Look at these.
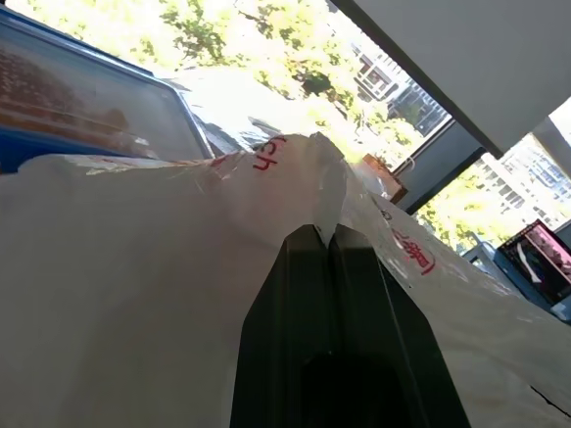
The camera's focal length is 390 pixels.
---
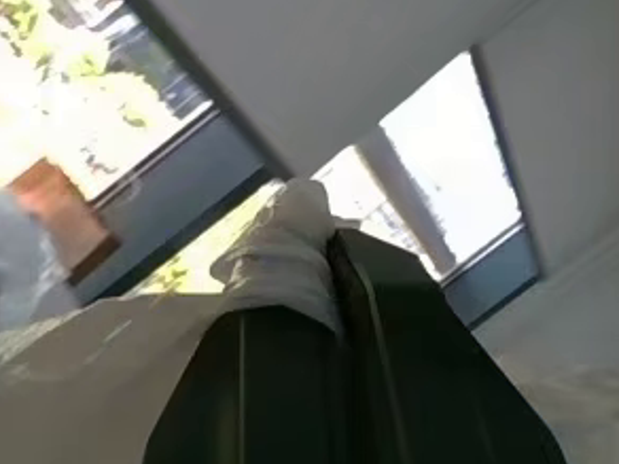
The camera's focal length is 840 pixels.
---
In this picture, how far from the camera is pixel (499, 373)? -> 0.08 meters
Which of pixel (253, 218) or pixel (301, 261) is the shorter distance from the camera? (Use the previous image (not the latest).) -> pixel (301, 261)
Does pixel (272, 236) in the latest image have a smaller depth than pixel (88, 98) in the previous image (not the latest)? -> yes
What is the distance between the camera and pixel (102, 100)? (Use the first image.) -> 0.31 meters
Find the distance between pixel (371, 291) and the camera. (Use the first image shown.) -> 0.07 meters
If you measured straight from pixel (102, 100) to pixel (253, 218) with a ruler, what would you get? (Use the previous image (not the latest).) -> 0.26 meters
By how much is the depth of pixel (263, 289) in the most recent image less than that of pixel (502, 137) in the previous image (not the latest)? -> 0.97 meters
